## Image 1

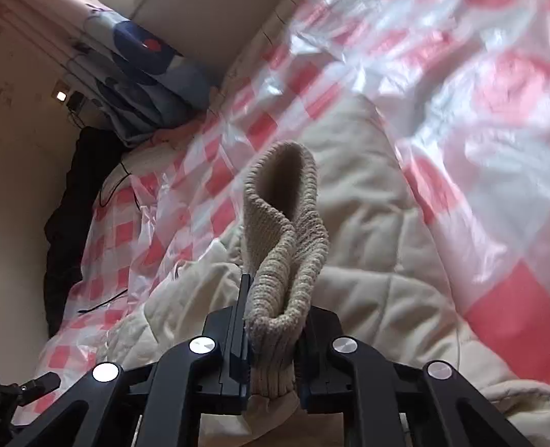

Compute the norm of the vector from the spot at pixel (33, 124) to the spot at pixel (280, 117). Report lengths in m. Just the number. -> 1.18
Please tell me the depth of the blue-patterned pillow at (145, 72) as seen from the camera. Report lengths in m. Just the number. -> 0.77
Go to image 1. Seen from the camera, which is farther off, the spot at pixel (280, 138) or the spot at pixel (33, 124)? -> spot at pixel (33, 124)
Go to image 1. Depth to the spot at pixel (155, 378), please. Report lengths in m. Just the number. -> 0.06
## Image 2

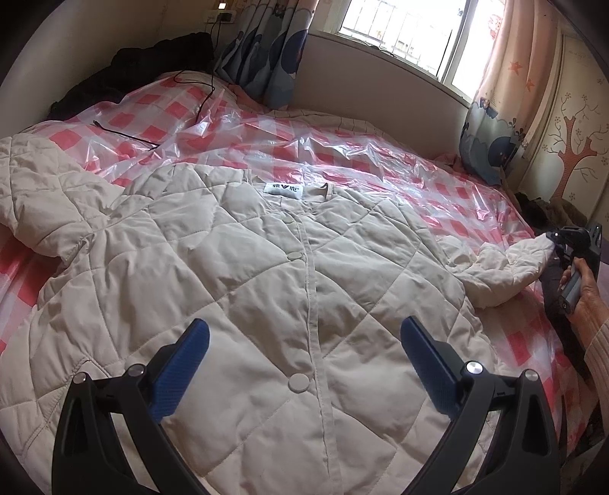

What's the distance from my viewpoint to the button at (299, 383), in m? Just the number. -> 0.15
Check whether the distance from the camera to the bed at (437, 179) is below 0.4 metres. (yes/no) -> No
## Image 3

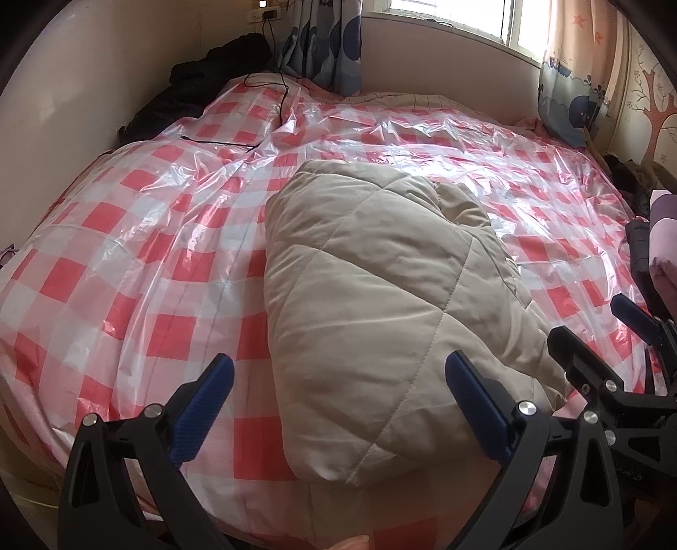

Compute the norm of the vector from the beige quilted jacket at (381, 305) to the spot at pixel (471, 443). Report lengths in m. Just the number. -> 0.10
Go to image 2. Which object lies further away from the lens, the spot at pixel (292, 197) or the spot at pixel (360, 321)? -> spot at pixel (292, 197)
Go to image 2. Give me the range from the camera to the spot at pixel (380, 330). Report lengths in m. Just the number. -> 0.20
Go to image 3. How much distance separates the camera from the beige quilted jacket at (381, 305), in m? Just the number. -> 0.16
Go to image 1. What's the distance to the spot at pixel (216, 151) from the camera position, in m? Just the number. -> 0.59
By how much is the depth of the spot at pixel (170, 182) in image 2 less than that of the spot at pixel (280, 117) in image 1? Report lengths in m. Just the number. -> 0.19
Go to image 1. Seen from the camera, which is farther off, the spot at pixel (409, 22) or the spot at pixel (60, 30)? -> spot at pixel (60, 30)
